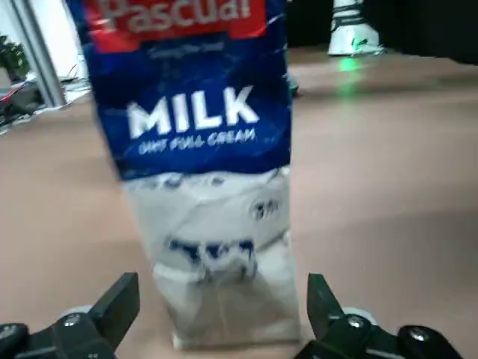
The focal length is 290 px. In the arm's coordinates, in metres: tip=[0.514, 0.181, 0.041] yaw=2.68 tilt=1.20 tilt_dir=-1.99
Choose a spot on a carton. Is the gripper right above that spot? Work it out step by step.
Carton: pixel (201, 172)
Where the gripper would land: (224, 277)
Offset right in the picture ~ -0.001 m
Offset up in the picture ~ -0.003 m
Picture right, in the arm's axes = (cos(yaw), sin(yaw)) = (cos(2.68), sin(2.68)) = (-0.895, 0.445)
Picture up, in the arm's axes = (-sin(yaw), cos(yaw)) = (-0.445, -0.895)
Move = offset right * picture right + offset up * picture up = -0.001 * (-0.895, 0.445) + (-0.003) * (-0.445, -0.895) = (0.002, 0.002) m
Goal = tip + move = (0.514, 0.181) + (0.002, 0.002) = (0.516, 0.183) m
Length of the move = sqrt(0.002**2 + 0.002**2) = 0.003 m
Lined up (within 0.02 m)? 0.003 < 0.02, so yes
